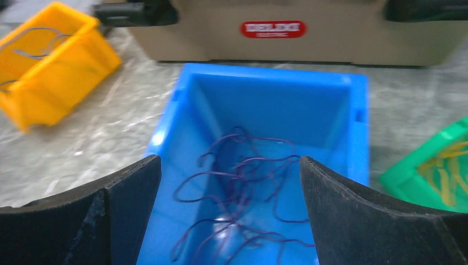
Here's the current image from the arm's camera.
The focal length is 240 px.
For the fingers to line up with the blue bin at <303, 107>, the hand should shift 6 cm right.
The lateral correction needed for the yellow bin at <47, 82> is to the left.
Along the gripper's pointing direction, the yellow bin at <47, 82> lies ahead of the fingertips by 17 cm.
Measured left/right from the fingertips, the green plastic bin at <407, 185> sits 15 cm right.
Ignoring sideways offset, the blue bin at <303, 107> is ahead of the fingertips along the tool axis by 7 cm.
